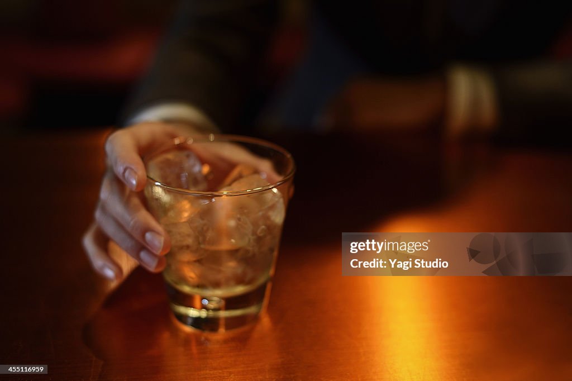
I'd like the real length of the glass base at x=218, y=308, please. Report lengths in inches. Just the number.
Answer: 1.9
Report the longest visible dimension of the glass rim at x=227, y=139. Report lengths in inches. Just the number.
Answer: 3.5
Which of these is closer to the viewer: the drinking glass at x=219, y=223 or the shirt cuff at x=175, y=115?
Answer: drinking glass
